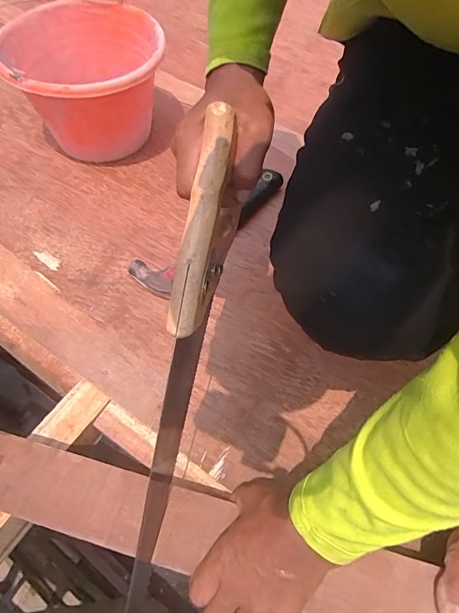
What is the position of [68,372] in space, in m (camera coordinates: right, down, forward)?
(-0.201, 0.083, 0.536)

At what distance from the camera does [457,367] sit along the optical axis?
243mm

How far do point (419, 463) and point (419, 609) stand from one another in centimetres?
20.6

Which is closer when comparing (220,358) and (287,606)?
(287,606)

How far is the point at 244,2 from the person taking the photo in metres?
0.337

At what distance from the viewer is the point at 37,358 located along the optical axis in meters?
0.546

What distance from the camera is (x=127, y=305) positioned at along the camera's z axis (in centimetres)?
57.5

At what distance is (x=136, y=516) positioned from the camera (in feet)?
1.328

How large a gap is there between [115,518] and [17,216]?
47.9 centimetres

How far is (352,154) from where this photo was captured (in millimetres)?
306

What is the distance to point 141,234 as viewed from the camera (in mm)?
639

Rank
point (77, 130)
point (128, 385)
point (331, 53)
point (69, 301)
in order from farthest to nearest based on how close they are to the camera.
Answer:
point (331, 53) → point (77, 130) → point (69, 301) → point (128, 385)

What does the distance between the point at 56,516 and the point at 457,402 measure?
36.9cm

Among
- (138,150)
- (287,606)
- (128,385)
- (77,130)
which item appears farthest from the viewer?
(138,150)

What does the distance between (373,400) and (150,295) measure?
1.040 ft

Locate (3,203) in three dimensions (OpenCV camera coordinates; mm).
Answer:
(-357, -163, 673)

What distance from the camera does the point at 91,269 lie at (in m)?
0.608

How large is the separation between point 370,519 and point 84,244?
518 mm

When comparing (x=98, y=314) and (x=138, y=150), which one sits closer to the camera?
(x=98, y=314)

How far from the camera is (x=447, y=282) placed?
0.276 metres

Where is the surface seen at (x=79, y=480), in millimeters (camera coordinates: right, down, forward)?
(-147, 170, 422)

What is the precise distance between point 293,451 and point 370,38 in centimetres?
41.2

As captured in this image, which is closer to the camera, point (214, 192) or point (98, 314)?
point (214, 192)
